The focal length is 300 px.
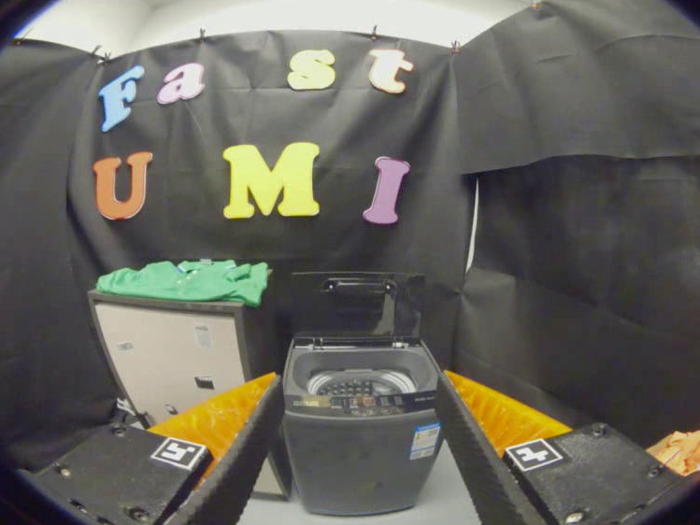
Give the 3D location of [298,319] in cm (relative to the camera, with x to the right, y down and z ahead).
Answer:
(-14.0, 17.5, 79.4)

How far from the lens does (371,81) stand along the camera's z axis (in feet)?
3.341

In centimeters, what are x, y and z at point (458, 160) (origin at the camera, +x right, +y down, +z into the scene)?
(42.4, -46.6, 107.4)

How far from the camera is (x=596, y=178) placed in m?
0.548

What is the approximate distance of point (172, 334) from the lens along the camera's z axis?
0.517 m

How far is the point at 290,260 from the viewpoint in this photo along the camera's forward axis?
1.134 m

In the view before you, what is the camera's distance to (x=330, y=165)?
1078mm

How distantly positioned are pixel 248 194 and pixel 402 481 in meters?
1.208

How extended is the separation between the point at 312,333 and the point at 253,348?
0.230 metres

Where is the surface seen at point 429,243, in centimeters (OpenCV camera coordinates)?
(31.1, -8.6, 115.5)

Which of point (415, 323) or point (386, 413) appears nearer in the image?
point (386, 413)

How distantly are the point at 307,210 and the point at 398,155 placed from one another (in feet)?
1.424

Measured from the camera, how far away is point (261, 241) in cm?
110.5

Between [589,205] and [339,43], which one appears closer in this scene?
[589,205]

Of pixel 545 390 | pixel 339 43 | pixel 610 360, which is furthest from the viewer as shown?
pixel 339 43

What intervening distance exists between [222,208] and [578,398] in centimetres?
140.4

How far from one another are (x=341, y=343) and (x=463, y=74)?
4.086 feet

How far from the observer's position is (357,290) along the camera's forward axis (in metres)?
0.794

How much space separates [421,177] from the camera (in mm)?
1127

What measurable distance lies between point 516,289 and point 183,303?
3.053 ft

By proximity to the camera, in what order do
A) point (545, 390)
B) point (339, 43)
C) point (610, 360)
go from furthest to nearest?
point (339, 43) → point (545, 390) → point (610, 360)

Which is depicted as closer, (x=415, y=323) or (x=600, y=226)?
(x=600, y=226)

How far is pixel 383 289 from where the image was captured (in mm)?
799
